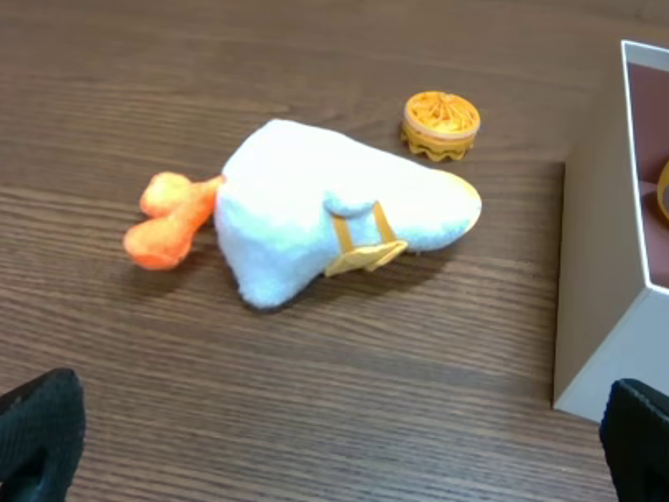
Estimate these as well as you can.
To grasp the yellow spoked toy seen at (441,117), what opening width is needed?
4.8 centimeters
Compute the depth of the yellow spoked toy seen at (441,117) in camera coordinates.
35.9 centimeters
